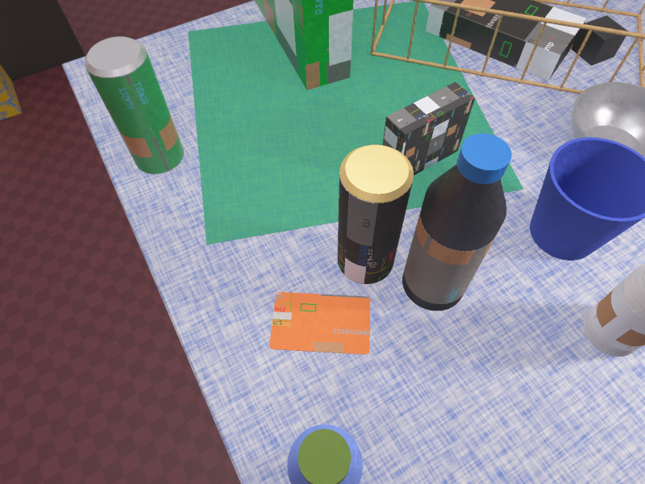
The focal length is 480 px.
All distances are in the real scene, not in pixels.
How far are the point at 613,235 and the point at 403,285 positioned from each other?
17.9 centimetres

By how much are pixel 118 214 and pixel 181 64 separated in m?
1.136

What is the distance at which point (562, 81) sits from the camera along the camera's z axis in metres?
0.581

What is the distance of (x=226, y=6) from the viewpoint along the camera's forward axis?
7.328 feet

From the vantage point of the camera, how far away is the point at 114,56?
0.408m

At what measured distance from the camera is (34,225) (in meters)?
1.597

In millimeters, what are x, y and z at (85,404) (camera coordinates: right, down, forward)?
(-640, 438, 1288)

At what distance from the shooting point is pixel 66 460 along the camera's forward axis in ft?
3.989

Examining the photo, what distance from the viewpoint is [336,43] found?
0.540 meters

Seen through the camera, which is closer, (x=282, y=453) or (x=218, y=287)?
(x=282, y=453)

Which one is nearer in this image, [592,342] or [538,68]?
[592,342]

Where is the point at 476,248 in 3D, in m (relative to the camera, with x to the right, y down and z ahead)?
(0.108, 0.004, 0.335)

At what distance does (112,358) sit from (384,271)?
1.173 meters

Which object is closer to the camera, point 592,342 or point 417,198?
point 592,342

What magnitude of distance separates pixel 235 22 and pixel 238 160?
0.249 m

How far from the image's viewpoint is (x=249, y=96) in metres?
0.574

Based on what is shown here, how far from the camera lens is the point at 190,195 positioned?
0.498m
